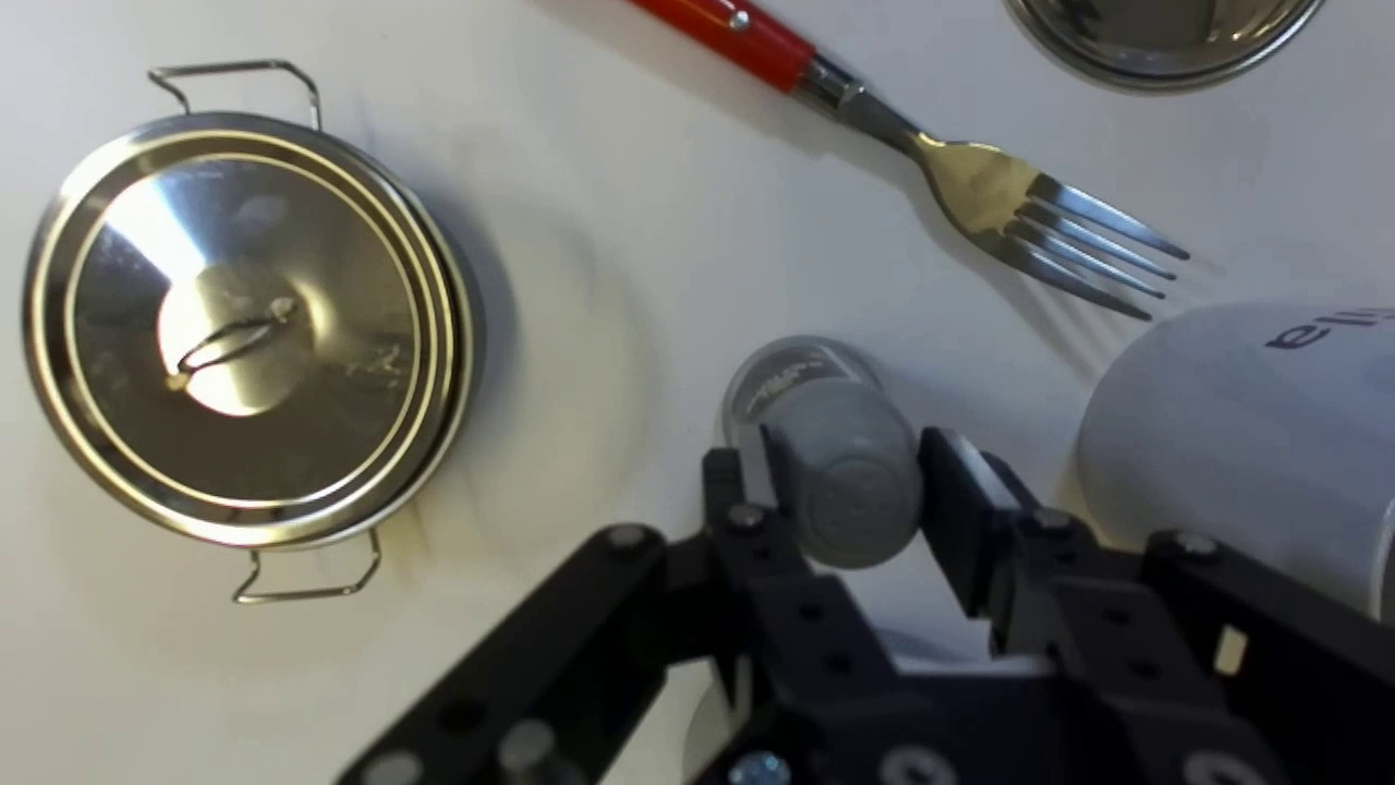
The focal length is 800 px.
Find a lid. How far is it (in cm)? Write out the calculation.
Location: (249, 317)
Endpoints: (192, 534), (302, 128)
Span in pixels = sqrt((302 - 192)**2 + (534 - 128)**2) = 421 px
Physical span ~ 10.1 cm
Depth = focal length * physical span / span in pixels = 800 * 10.1 / 421 = 19.2 cm
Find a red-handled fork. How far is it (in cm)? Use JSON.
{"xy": [1029, 219], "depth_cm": 21.0}
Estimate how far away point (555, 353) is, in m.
0.222
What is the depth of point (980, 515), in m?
0.142
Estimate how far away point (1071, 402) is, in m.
0.221
